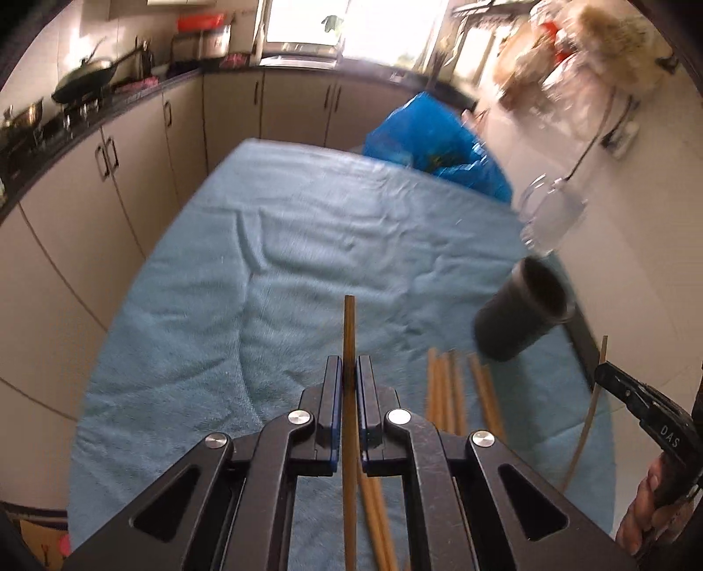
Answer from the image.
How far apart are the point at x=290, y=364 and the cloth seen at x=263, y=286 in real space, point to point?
Approximately 9.0 cm
